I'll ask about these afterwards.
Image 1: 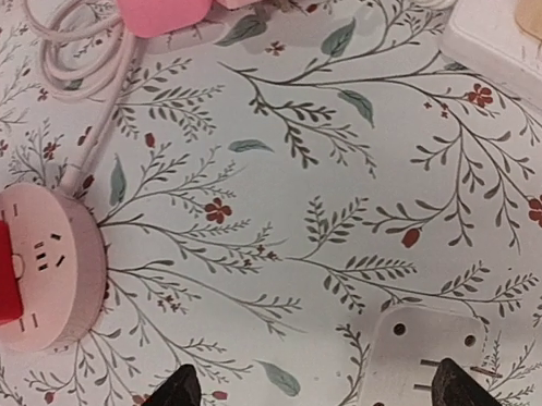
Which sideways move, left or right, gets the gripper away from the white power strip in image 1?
left

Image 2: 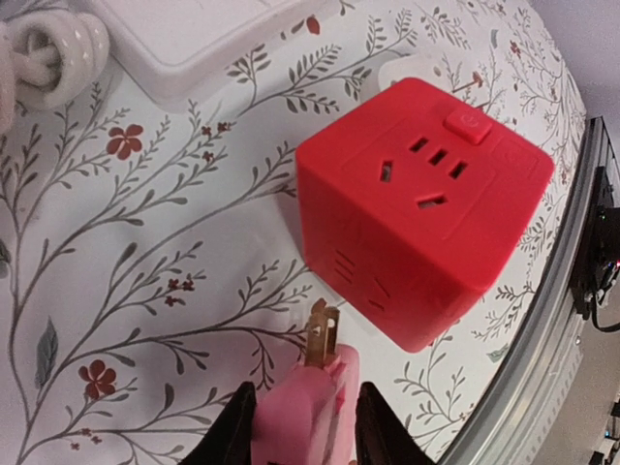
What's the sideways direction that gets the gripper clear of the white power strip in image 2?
right

